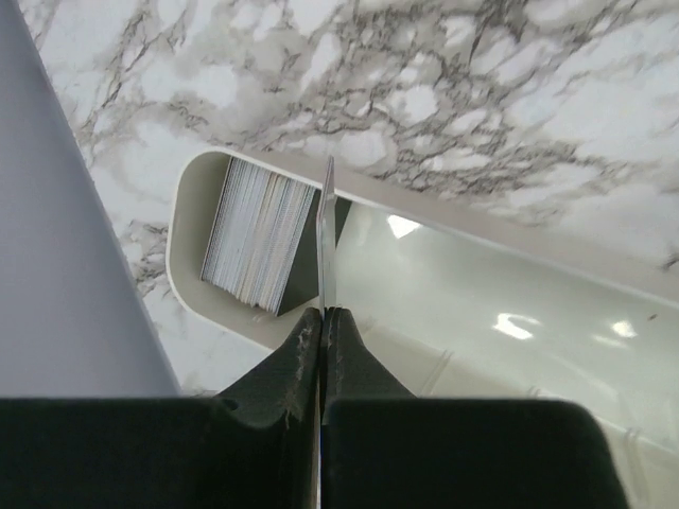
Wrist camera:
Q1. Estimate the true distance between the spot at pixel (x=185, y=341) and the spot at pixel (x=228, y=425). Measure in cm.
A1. 38.5 centimeters.

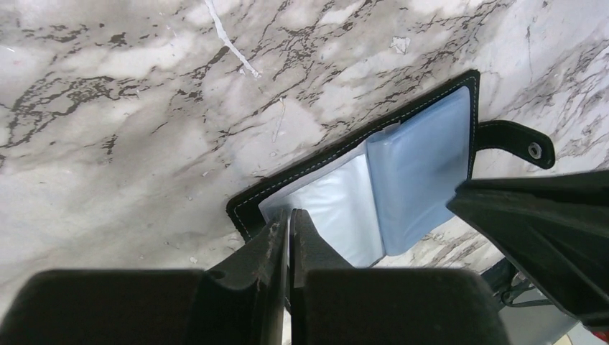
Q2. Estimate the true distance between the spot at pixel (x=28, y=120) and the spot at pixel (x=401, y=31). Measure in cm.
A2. 14.7 centimeters.

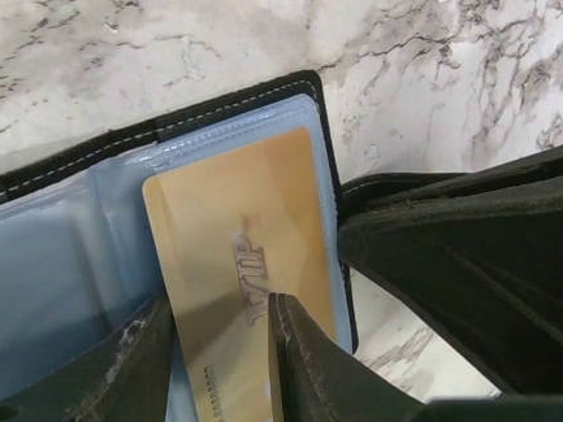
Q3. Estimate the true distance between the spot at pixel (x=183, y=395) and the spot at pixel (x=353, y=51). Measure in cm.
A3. 11.9 centimeters.

